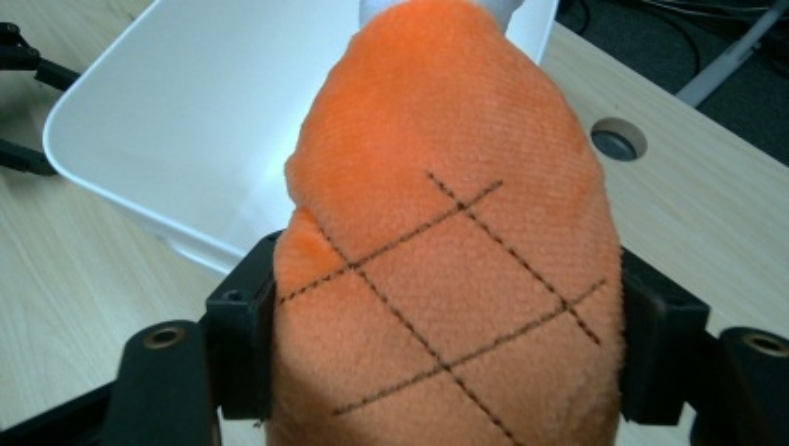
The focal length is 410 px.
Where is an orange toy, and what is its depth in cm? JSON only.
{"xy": [447, 311], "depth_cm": 6.5}
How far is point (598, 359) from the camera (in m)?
0.067
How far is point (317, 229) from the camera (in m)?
0.073
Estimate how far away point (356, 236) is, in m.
0.069
